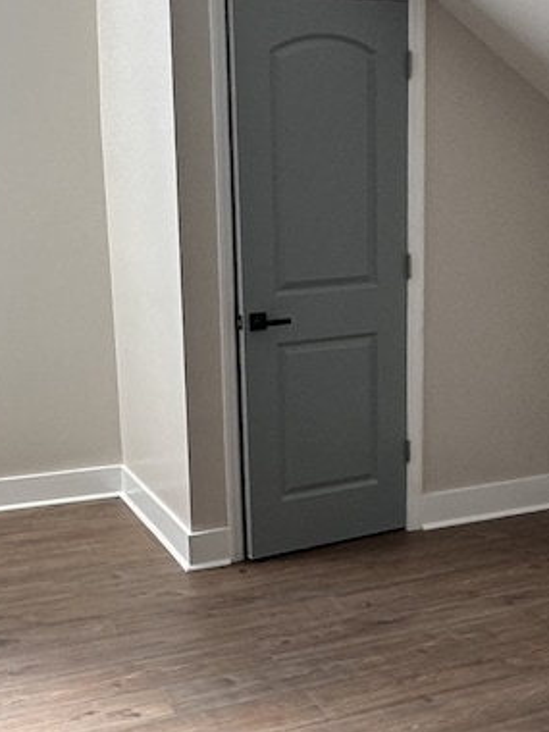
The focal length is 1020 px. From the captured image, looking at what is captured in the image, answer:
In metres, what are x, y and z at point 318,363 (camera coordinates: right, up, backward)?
(0.17, 0.01, -3.85)

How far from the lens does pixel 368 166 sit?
3.81 meters

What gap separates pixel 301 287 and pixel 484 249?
31.7 inches

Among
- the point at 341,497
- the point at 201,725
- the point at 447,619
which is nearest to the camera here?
the point at 201,725

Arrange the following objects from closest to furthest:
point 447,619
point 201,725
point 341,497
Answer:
point 201,725, point 447,619, point 341,497

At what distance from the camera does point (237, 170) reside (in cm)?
359

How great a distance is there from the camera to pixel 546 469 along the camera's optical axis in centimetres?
437

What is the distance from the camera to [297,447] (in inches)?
151

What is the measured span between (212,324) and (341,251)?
0.57 metres

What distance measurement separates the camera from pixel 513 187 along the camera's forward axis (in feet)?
13.4

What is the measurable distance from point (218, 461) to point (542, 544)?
130 centimetres

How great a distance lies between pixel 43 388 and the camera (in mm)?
4442

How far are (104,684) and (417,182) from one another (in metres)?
2.15

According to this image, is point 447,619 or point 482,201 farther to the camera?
point 482,201

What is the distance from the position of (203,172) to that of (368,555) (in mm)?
1539

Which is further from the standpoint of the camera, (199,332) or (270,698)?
(199,332)

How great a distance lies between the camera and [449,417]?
4.12 metres

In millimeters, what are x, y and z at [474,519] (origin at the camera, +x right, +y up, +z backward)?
(827, -636, -4217)

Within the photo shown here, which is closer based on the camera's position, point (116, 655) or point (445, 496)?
point (116, 655)

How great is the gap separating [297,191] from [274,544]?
131cm

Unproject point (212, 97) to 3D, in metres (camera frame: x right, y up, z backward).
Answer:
(-0.21, 0.91, -3.53)

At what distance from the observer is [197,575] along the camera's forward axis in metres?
3.70

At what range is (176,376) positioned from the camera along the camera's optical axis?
372 cm
